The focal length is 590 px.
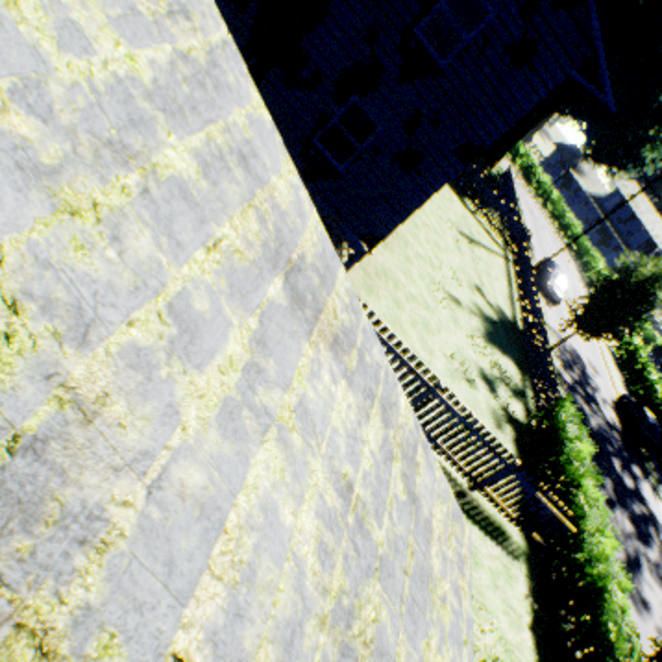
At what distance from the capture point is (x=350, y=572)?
9.07 feet

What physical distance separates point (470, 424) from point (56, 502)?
13895mm

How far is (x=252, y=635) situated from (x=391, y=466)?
75.3 inches

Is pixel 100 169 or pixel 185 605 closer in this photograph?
pixel 185 605

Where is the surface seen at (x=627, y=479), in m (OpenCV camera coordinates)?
(15.56, 7.79, 28.74)

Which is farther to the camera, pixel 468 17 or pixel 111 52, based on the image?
pixel 468 17

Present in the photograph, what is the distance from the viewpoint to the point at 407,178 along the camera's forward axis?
16.2 meters

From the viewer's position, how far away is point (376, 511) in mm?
3298

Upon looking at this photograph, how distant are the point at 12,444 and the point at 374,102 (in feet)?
50.4

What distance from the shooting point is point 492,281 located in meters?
31.5

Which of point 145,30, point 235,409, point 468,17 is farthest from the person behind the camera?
point 468,17

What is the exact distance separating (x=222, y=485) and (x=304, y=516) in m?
0.57

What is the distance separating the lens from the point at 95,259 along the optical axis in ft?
6.57

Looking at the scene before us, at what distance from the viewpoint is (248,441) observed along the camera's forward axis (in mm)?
2392

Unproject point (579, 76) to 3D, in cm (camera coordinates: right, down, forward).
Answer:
(754, -747, 1846)

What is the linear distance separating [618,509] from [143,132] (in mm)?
27405

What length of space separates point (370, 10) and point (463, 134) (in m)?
3.40

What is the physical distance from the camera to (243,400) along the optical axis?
8.08 ft

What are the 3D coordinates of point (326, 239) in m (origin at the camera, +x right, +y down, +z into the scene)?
(-0.01, -0.57, 4.05)

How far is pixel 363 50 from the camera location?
15162 mm

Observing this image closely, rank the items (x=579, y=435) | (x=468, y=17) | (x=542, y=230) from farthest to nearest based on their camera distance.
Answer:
1. (x=542, y=230)
2. (x=468, y=17)
3. (x=579, y=435)

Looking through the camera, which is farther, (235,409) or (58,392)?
(235,409)

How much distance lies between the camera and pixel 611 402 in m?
37.2
